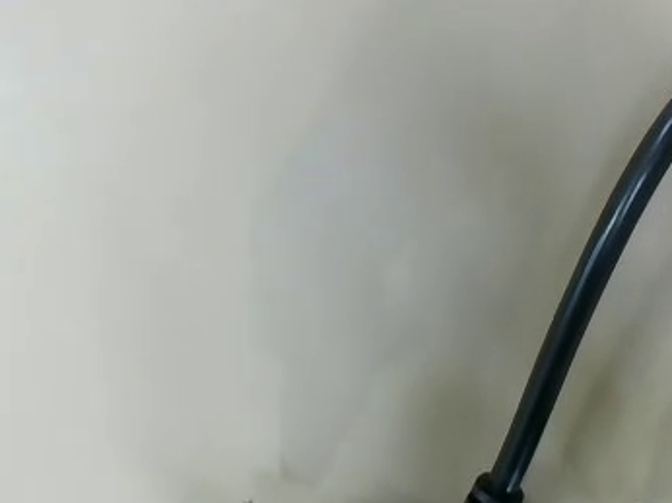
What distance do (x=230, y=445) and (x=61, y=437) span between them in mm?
52

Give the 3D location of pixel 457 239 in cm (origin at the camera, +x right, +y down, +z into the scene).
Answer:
(2.5, -0.3, 14.6)

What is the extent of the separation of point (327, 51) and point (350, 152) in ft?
0.074

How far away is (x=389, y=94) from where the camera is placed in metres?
0.146

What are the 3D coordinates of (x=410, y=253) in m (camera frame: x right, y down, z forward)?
(0.016, 0.000, 0.149)

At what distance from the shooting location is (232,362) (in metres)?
0.163

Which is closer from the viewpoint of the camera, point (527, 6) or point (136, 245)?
point (527, 6)

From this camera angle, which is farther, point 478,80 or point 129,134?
point 129,134

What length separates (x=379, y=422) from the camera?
0.512ft

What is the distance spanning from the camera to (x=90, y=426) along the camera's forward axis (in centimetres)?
17.7

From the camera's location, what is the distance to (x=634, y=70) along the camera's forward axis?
132 mm

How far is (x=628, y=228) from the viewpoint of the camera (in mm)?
126

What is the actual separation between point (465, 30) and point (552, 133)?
0.028m

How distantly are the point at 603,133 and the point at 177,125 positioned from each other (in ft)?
0.307

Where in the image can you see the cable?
[583,300]

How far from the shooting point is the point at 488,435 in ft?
0.493

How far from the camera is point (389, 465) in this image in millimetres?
157
